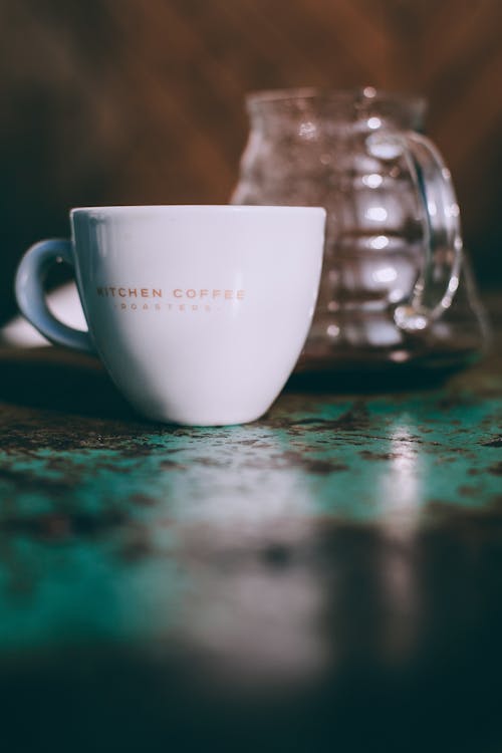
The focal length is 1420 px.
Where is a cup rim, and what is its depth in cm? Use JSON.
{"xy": [196, 208], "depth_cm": 53.8}
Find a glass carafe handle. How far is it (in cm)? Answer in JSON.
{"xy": [434, 228], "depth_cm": 61.1}
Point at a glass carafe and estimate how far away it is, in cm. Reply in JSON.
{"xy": [368, 224], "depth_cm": 67.6}
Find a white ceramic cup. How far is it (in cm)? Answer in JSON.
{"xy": [188, 302], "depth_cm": 55.0}
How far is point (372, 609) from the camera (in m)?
0.403
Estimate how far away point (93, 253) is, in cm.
56.1
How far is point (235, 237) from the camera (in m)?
0.545
